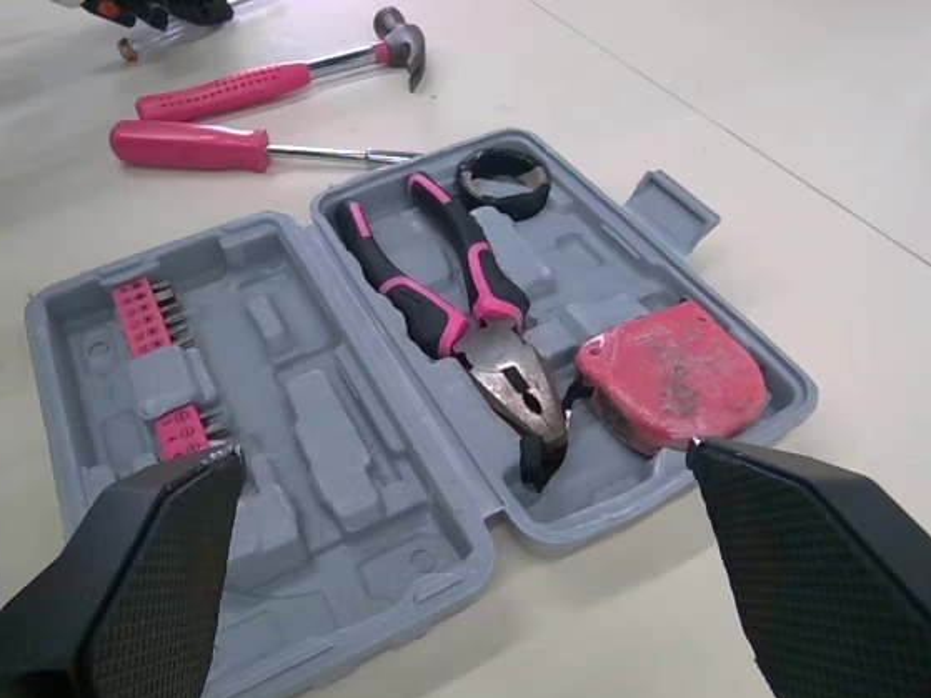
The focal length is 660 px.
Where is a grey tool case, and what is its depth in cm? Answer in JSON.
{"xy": [383, 465], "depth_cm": 22.8}
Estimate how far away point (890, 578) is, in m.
0.061
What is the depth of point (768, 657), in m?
0.082
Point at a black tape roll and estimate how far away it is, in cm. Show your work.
Pixel: (505, 179)
Opposite edges: (459, 170), (548, 193)
Apparent span = √((548 − 459)² + (193 − 170)²) = 92 px
Real span ≈ 4.4 cm
Distance from the camera = focal length × real span / apparent span = 660 × 4.4 / 92 = 31.6 cm
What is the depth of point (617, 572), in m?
0.216
